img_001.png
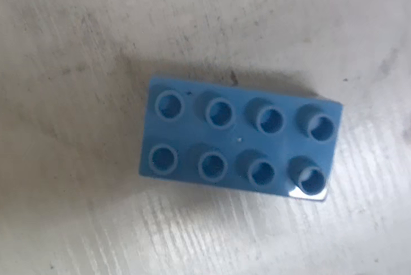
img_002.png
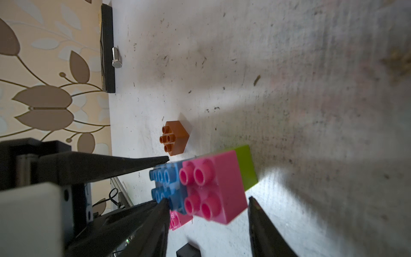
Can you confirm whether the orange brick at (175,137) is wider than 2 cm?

Yes.

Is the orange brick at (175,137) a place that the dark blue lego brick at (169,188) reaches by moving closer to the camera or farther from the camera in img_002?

Farther.

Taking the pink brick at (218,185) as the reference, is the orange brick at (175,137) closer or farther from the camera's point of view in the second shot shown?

Farther.

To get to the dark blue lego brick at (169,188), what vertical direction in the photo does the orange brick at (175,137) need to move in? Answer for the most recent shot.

Down.

